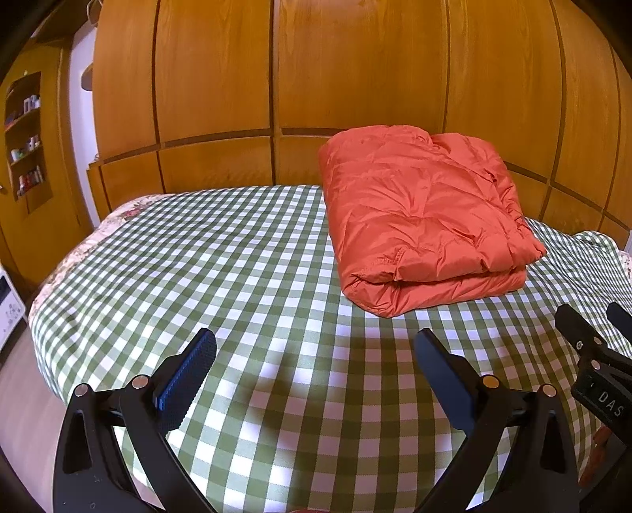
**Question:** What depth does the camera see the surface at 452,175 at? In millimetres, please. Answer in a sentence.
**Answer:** Looking through the camera, the surface at 452,175 is about 241 mm away.

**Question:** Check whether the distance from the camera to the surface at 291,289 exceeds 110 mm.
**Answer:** yes

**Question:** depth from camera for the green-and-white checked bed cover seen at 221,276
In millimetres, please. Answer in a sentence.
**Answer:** The camera sees the green-and-white checked bed cover seen at 221,276 at a depth of 279 mm.

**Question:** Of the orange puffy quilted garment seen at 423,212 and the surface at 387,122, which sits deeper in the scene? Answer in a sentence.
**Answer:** Comparing how far the orange puffy quilted garment seen at 423,212 and the surface at 387,122 are from the camera, the farther is the surface at 387,122.

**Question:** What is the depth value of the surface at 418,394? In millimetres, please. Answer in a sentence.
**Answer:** Along the camera's viewing axis, the surface at 418,394 is 162 mm out.

